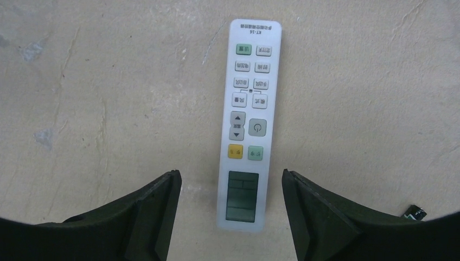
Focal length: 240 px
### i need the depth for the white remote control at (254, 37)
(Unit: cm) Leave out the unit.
15.7

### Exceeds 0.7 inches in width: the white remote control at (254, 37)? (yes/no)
Yes

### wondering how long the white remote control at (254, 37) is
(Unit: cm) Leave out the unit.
14.7

